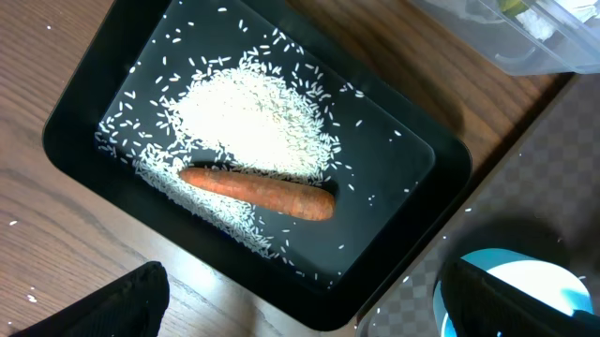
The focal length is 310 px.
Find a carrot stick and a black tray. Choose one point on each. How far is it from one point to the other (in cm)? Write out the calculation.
Carrot stick: pixel (303, 201), depth ≈ 24.1 cm
Black tray: pixel (382, 230), depth ≈ 26.9 cm
Difference in the image plane ≈ 7.5 cm
Depth difference = 26.9 - 24.1 = 2.8 cm
Straight-line distance = sqrt(difference in the image plane^2 + depth difference^2) = sqrt(7.5^2 + 2.8^2) = 8.0 cm
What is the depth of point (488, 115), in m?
0.253
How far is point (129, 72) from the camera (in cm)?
24.2
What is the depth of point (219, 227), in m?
0.267
